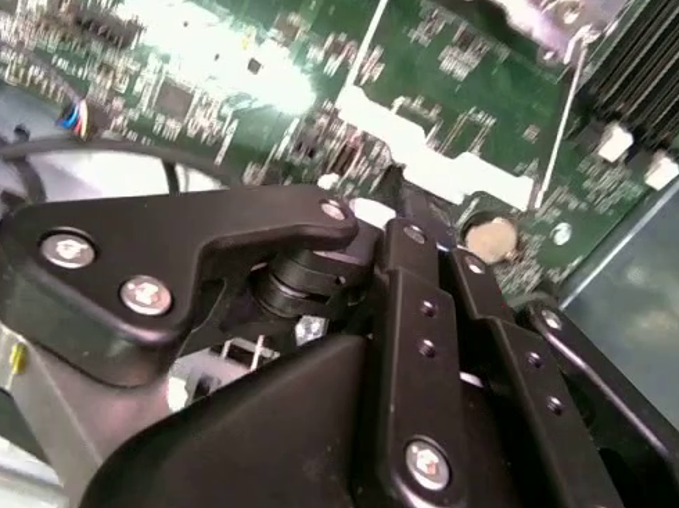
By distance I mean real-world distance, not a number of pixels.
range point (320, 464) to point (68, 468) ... 30 millimetres
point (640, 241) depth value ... 192 millimetres
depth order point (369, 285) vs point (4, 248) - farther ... point (369, 285)
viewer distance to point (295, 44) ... 173 millimetres
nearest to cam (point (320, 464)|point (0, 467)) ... point (320, 464)
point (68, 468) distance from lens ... 68 millimetres
